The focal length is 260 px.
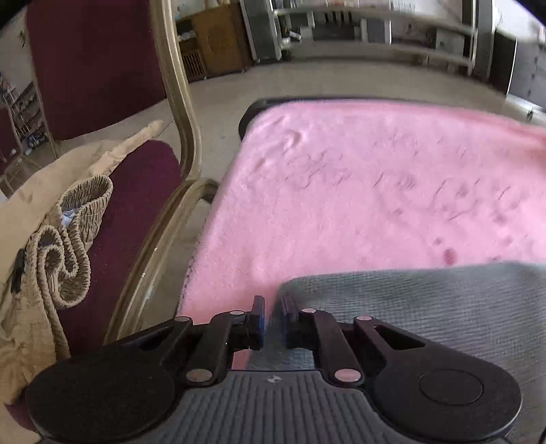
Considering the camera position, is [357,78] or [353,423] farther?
[357,78]

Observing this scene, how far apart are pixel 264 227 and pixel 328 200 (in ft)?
0.21

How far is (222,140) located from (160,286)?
40.01 inches

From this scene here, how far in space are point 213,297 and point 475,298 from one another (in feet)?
0.62

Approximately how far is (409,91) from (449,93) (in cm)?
32.3

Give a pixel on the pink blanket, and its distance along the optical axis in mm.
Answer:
[358,192], 235 mm

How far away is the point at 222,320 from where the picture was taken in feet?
0.31

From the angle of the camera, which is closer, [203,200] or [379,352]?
[379,352]

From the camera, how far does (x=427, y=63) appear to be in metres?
1.46

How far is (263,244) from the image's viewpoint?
0.711 feet

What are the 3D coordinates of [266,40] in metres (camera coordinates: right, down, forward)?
(-0.075, -1.576, 1.555)

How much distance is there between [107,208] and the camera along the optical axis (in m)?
0.19

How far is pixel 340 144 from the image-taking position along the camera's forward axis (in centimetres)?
28.4

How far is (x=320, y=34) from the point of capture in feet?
4.93

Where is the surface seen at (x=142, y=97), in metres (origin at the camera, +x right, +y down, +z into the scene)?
(-0.180, -0.195, 0.271)

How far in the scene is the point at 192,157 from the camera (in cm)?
30.5

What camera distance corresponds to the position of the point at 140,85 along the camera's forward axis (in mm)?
259

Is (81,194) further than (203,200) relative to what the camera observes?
No
